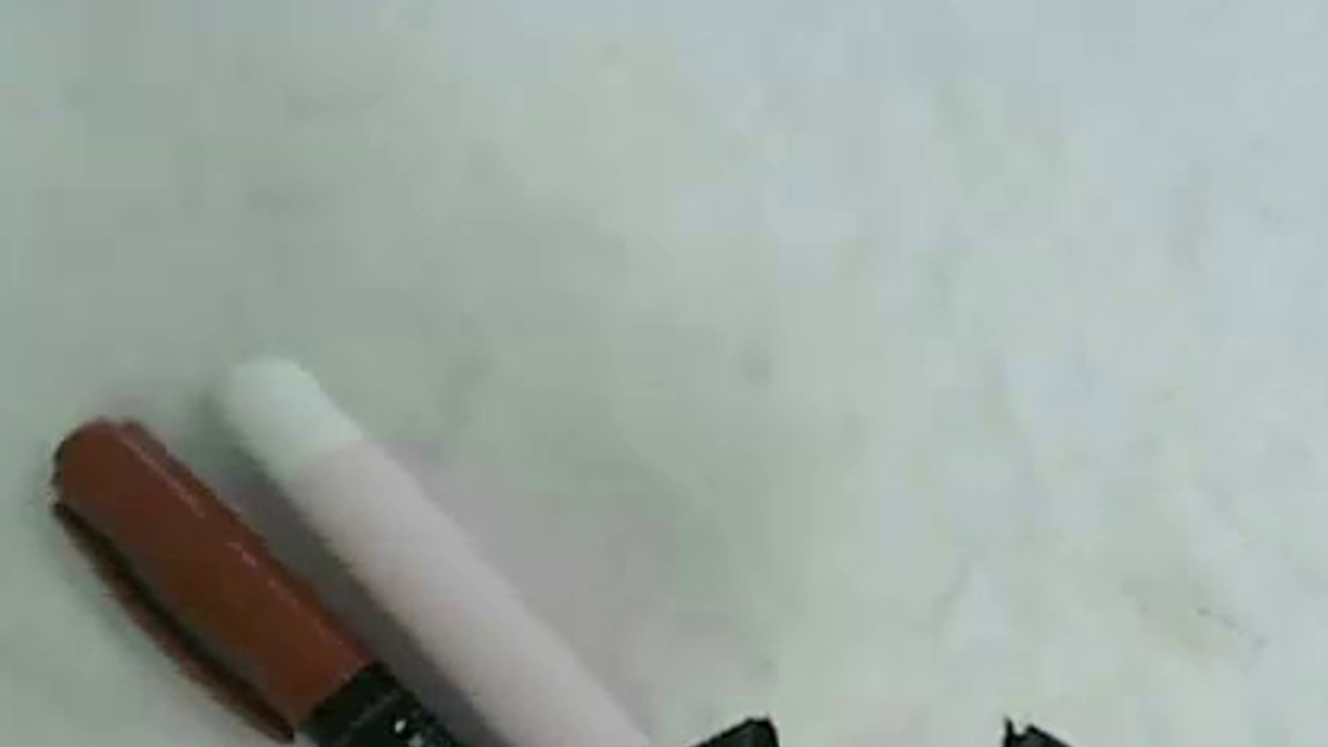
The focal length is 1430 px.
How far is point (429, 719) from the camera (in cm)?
16.5
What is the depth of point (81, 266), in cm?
16.9
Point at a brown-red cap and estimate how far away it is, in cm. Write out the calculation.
Pixel: (186, 566)
Edge pixels: (64, 444), (321, 701)
Apparent size = sqrt((321 - 64)**2 + (701 - 444)**2) = 363 px
Actual size ~ 4.1 cm
Distance = focal length * actual size / apparent size = 1430 * 4.1 / 363 = 16.2 cm
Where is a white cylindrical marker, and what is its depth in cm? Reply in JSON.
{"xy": [378, 525], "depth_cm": 16.8}
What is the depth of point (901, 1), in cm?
18.9
